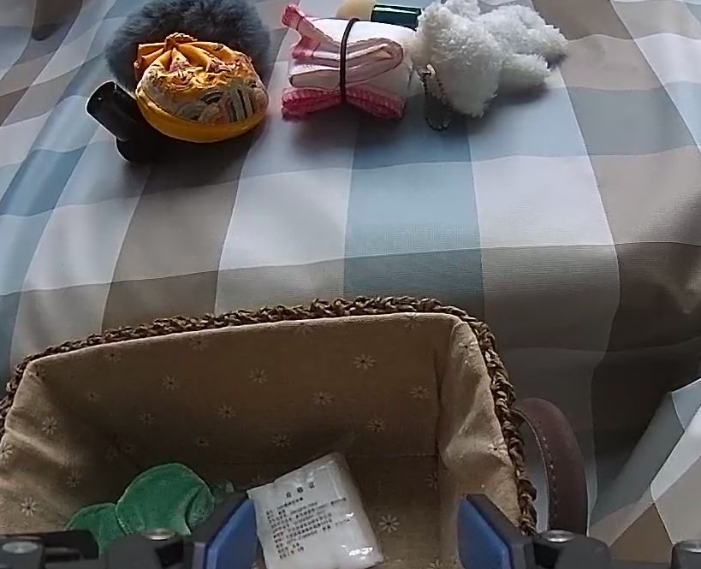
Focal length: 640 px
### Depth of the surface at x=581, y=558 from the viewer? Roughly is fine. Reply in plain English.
Close to 4 inches.

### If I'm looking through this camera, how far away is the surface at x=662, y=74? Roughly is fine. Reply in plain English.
Roughly 14 inches.

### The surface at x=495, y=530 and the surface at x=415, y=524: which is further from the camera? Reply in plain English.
It would be the surface at x=415, y=524.

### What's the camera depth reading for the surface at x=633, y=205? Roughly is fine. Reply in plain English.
Maybe 11 inches.

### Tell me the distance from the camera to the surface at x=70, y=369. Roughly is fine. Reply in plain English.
Estimated at 12 inches.

